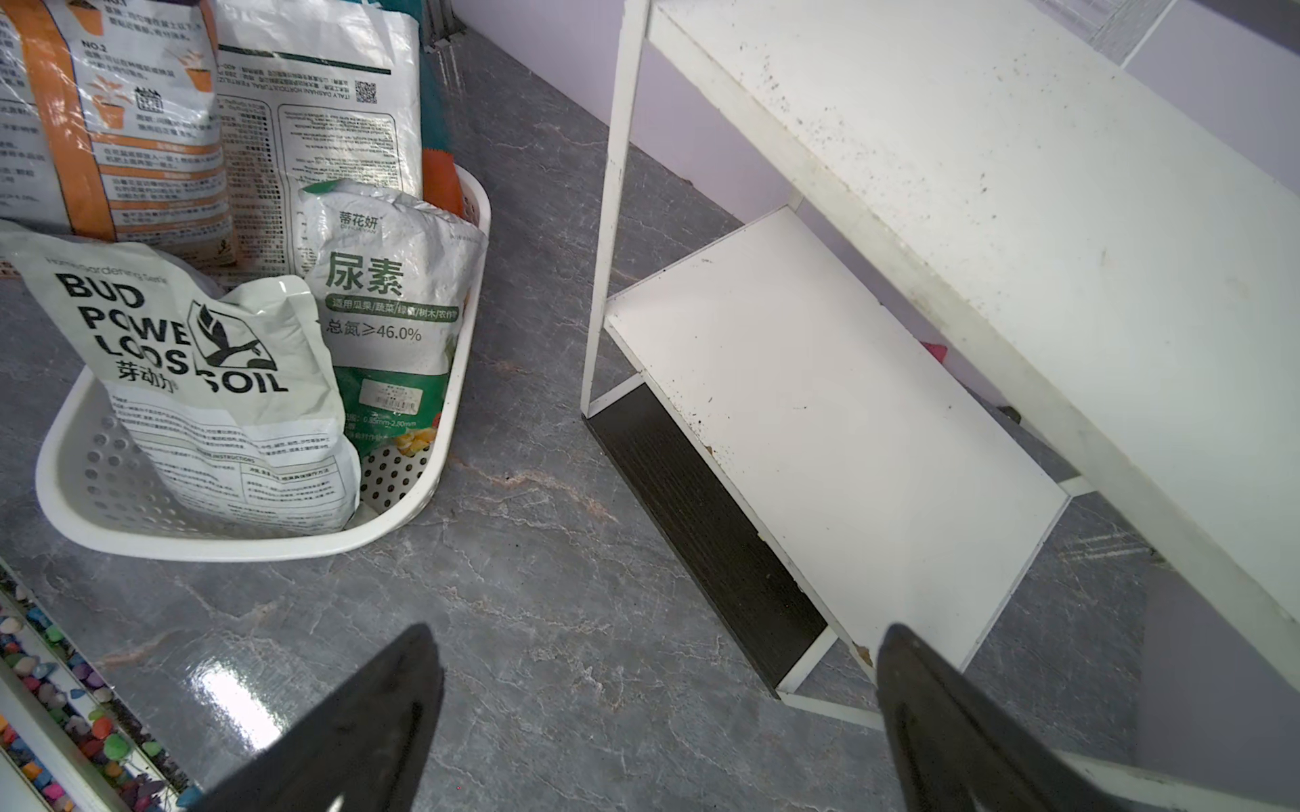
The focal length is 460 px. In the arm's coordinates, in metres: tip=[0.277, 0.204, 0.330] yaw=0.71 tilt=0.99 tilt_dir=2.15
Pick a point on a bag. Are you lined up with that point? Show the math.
Bag: pixel (137, 170)
Going straight down, the gripper lands at: (574, 666)
Error right in the picture ≈ -0.275 m
Error up in the picture ≈ 0.222 m
Picture right, in the arm's axes = (cos(yaw), sin(yaw)) = (cos(0.71), sin(0.71)) = (0.758, 0.652)
Picture up, in the arm's axes = (-sin(yaw), cos(yaw)) = (-0.652, 0.758)
Move = error right · picture right + error up · picture up = -0.275 · (0.758, 0.652) + 0.222 · (-0.652, 0.758) = (-0.353, -0.011) m
New position = tip + move = (0.277, 0.204) + (-0.353, -0.011) = (-0.076, 0.193) m
Distance to move = √((-0.353)² + (-0.011)²) = 0.353 m
Lined up (within 0.02 m)? 0.353 ≥ 0.02, so no
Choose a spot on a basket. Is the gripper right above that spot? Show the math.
Basket: pixel (124, 520)
Going straight down, the gripper lands at: (574, 666)
Error right in the picture ≈ -0.300 m
Error up in the picture ≈ 0.073 m
Picture right, in the arm's axes = (cos(yaw), sin(yaw)) = (cos(0.71), sin(0.71)) = (0.758, 0.652)
Picture up, in the arm's axes = (-sin(yaw), cos(yaw)) = (-0.652, 0.758)
Move = error right · picture right + error up · picture up = -0.300 · (0.758, 0.652) + 0.073 · (-0.652, 0.758) = (-0.275, -0.140) m
New position = tip + move = (0.277, 0.204) + (-0.275, -0.140) = (0.002, 0.064) m
Distance to move = √((-0.275)² + (-0.140)²) = 0.309 m
Lined up (within 0.02 m)? 0.309 ≥ 0.02, so no
